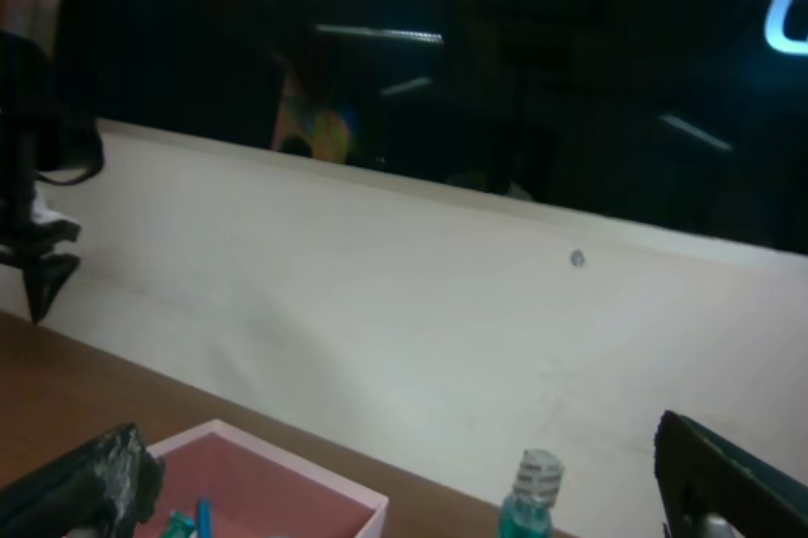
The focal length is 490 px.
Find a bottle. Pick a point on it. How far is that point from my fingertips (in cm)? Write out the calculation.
Where the fingertips would meet: at (381, 449), depth ~ 9.5 cm
Bottle: at (529, 502), depth ~ 35.7 cm
Ahead = object depth - fingertip depth = 35.7 - 9.5 = 26.2 cm
Right of the fingertips ~ 10.8 cm
Down from the fingertips ~ 13.6 cm
Total distance = sqrt(ahead**2 + right**2 + down**2) = sqrt(26.2**2 + 10.8**2 + 13.6**2) = 31.4 cm
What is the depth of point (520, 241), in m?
0.610
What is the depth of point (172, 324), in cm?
79.7
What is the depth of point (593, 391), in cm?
58.8
